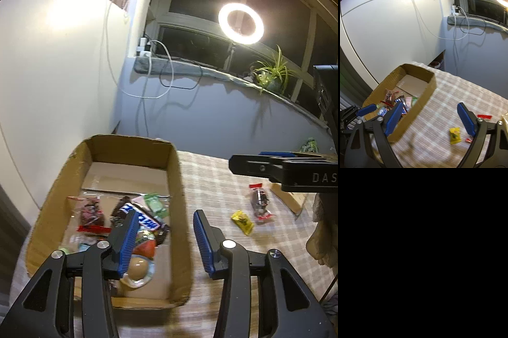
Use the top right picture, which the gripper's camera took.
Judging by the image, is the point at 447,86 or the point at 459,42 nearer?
the point at 447,86

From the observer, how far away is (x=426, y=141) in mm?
178

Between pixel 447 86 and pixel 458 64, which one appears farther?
pixel 458 64

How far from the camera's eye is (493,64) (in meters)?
0.443

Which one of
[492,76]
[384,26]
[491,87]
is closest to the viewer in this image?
[384,26]

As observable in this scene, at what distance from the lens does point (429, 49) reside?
52.4 cm

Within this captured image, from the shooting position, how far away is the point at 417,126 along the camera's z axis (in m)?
0.212

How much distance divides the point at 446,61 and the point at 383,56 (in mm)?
663

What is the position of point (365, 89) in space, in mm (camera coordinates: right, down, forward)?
(-365, 36, 393)

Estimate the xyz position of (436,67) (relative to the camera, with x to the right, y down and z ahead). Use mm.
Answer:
(116, -150, 723)

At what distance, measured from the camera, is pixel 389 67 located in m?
0.352

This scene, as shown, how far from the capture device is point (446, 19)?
45.1cm

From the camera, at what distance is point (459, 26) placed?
1.417 ft

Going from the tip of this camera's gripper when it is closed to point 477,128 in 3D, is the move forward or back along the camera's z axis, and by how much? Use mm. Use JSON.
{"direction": "back", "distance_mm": 74}

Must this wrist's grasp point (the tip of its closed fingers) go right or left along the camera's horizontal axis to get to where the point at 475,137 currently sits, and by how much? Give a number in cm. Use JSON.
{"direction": "right", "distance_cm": 3.4}

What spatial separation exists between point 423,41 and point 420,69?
0.869 feet

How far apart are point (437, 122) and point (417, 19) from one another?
0.486 meters

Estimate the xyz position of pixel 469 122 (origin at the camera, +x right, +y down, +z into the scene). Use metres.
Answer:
(0.048, 0.041, 0.068)

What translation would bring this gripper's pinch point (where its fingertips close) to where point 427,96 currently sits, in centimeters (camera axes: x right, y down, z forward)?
(0.0, 0.7, 11.4)

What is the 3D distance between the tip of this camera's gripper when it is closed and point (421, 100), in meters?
0.088

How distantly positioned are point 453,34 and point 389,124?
0.688 metres

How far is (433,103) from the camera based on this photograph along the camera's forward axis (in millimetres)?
251

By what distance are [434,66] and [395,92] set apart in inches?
19.87

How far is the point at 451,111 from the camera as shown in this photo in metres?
0.219

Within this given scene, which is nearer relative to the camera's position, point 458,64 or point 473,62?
point 473,62

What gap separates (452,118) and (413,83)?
19.7 cm

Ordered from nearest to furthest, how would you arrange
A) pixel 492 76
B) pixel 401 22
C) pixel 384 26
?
pixel 384 26
pixel 401 22
pixel 492 76
